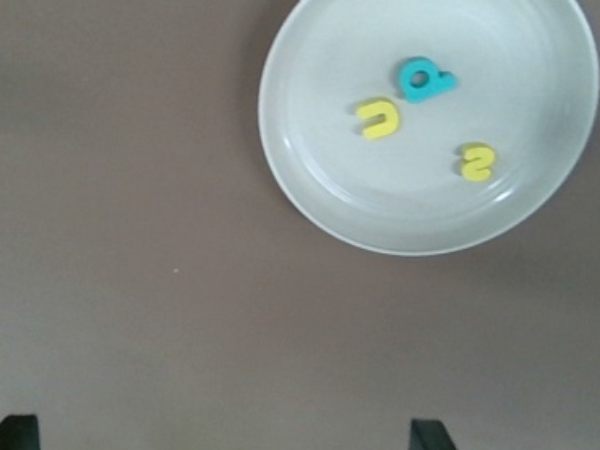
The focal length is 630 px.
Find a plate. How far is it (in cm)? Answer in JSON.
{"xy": [450, 39], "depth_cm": 37.1}
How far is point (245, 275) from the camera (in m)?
0.46
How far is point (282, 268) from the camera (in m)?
0.46
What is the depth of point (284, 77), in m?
0.38
